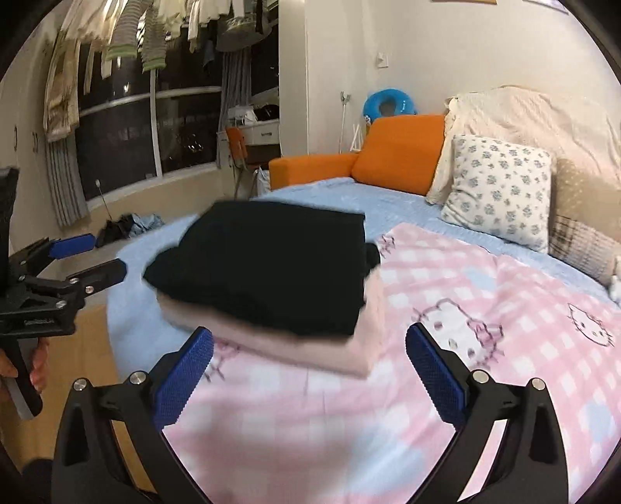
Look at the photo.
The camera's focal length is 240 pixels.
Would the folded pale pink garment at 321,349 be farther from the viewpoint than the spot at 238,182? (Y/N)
N

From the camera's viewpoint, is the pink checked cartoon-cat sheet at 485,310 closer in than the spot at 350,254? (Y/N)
N

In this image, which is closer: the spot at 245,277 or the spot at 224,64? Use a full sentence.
In this photo, of the spot at 245,277 and the spot at 224,64, the one closer to the camera is the spot at 245,277.

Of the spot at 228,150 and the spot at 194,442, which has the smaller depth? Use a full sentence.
Of the spot at 228,150 and the spot at 194,442, the one in front from the camera's view is the spot at 194,442.

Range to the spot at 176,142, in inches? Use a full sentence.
Relative to the camera, the spot at 176,142 sits at a depth of 76.0 in.

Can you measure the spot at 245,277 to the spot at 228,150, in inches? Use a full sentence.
The direct distance between the spot at 245,277 and the spot at 228,150 works out to 89.1 in.

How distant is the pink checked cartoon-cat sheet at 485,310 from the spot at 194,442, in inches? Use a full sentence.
Measured in 3D, the distance from the spot at 194,442 to the pink checked cartoon-cat sheet at 485,310 is 18.8 in.

